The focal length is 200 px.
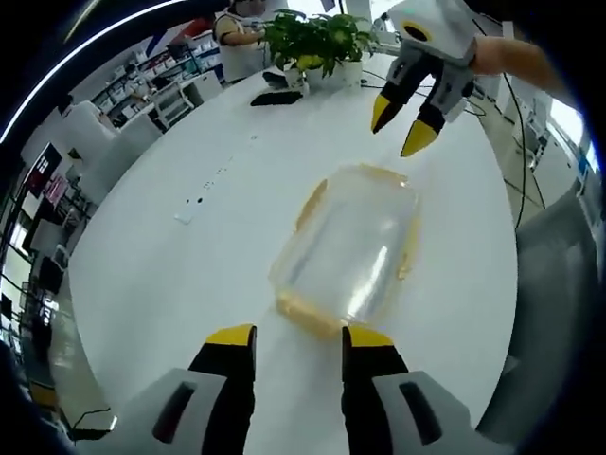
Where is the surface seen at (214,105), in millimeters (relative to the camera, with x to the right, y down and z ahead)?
(-373, -558, 677)

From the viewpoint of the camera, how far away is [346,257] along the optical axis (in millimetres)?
246

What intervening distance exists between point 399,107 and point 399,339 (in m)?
0.267

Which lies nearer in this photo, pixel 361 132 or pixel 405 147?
pixel 405 147

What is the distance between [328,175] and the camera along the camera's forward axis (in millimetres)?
323

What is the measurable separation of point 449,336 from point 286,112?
0.604 meters

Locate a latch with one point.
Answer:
(308, 202)

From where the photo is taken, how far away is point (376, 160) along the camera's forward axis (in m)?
0.328

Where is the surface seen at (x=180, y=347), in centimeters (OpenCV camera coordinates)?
(-16.7, 15.6, 20.9)

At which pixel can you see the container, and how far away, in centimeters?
[348,246], 25.2 centimeters

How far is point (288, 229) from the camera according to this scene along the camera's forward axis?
28.0cm

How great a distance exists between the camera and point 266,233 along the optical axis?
0.283 meters

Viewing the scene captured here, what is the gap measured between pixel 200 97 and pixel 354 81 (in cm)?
298.9

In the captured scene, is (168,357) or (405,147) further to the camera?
(168,357)

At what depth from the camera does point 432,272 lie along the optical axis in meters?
0.213

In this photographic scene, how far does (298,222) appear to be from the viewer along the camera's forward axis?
281mm

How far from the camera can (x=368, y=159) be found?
332 mm

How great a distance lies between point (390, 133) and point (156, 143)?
85.2cm
